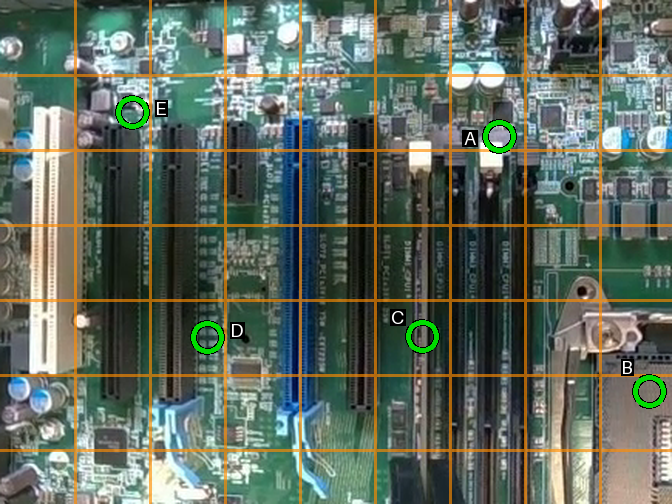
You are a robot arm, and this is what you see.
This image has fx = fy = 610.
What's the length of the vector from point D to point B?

~141 mm

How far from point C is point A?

~66 mm

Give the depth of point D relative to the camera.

~206 mm

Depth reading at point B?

~177 mm

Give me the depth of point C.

~188 mm

